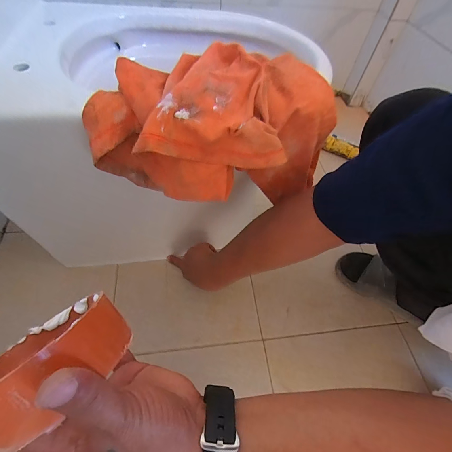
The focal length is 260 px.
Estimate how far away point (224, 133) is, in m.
0.268
